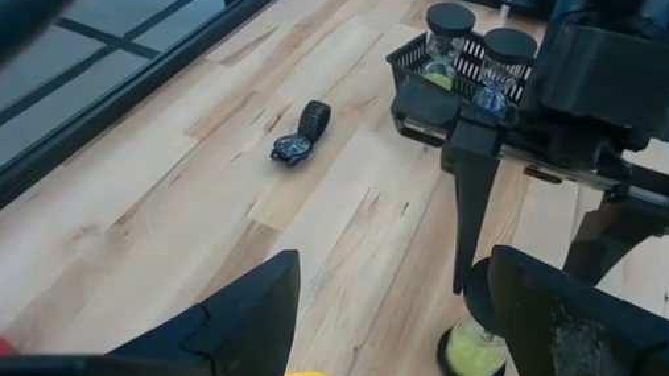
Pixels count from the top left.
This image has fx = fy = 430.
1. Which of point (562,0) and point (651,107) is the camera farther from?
Point (562,0)
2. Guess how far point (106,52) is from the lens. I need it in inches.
82.2 in
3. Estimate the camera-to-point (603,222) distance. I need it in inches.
8.0 in
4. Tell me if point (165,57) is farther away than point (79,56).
No
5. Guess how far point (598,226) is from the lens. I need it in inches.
8.2 in
